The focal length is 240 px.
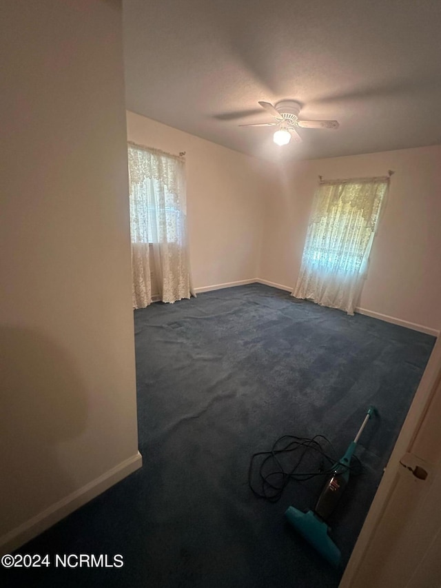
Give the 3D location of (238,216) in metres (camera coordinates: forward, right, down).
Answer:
(4.28, 0.32, -1.42)

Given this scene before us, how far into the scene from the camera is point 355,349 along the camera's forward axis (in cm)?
265

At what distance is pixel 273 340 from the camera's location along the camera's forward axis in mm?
2686

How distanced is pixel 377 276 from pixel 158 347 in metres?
3.25

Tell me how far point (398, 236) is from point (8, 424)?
419 centimetres

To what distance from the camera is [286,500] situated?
3.84 ft

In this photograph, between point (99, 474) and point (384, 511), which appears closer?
point (384, 511)

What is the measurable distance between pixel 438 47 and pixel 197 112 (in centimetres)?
192

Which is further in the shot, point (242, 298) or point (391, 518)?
point (242, 298)

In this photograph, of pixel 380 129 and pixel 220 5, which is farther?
pixel 380 129

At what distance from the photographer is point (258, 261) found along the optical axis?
498 centimetres

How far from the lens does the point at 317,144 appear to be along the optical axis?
3111mm

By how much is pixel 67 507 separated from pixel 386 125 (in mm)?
3776

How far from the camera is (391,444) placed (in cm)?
151

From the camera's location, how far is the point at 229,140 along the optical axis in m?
3.34

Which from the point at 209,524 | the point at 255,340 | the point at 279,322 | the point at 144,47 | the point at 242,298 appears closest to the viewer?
the point at 209,524

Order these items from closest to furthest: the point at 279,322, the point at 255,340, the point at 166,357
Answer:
1. the point at 166,357
2. the point at 255,340
3. the point at 279,322

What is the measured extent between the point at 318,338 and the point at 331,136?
2.40m

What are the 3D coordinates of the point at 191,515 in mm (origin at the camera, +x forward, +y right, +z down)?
(1075, -131, 1010)

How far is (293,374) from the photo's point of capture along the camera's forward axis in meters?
2.13

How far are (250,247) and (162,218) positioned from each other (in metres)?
2.08

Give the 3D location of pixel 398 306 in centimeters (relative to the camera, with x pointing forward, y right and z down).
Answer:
(337, 255, 18)

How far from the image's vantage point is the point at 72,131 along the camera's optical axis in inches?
28.2
